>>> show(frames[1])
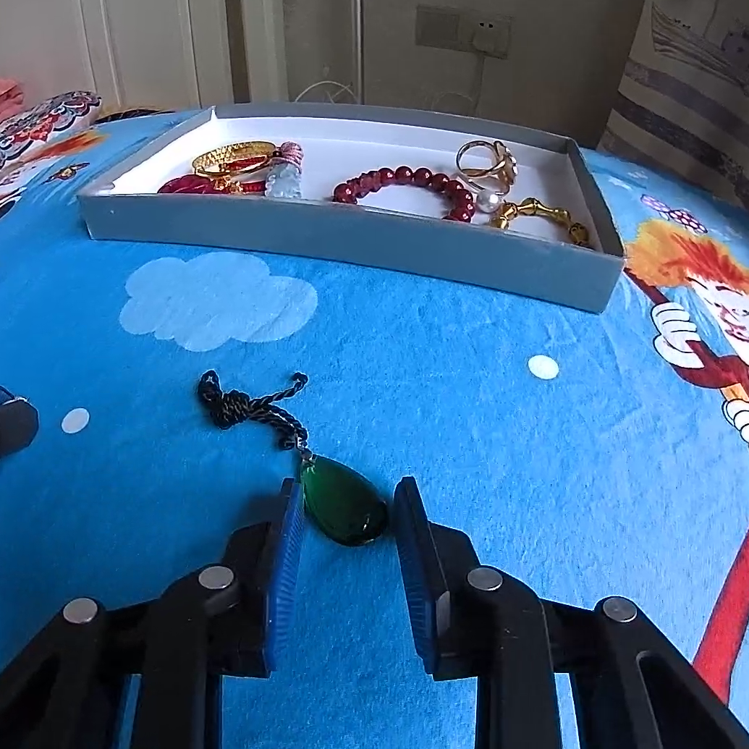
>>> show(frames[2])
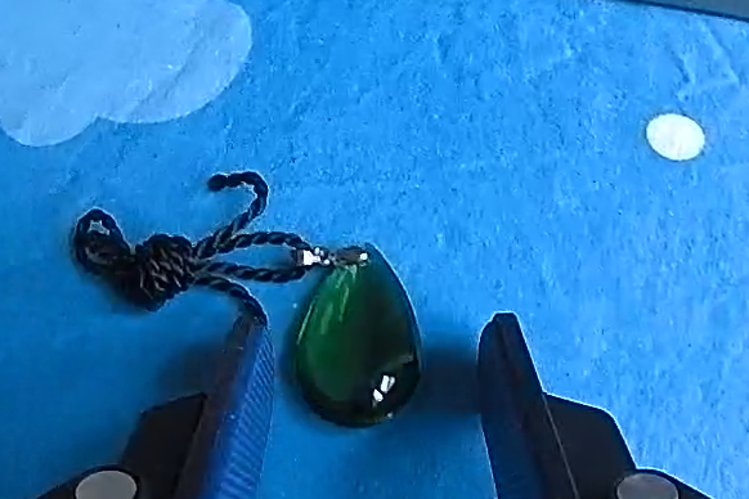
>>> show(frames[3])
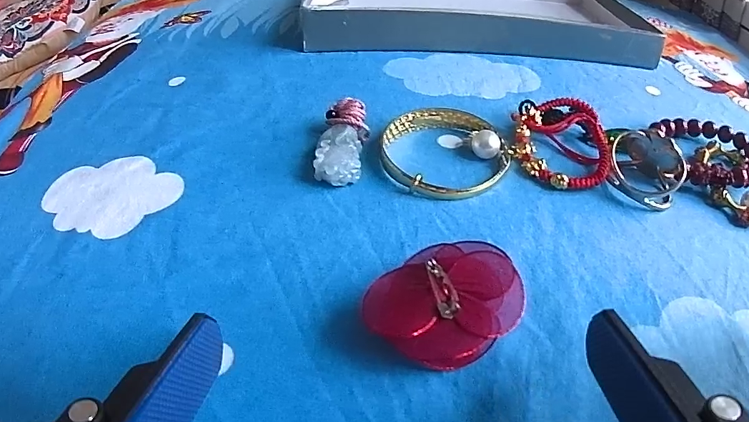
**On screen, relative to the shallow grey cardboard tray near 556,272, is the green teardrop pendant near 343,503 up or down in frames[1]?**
Down.

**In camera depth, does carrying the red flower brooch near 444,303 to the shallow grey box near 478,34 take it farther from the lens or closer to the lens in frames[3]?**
Farther.

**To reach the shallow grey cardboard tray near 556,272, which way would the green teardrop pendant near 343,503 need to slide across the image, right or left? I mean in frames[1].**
Right.

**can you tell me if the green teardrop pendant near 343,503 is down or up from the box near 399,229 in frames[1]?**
Down.

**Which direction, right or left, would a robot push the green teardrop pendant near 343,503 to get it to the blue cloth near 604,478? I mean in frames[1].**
Right.

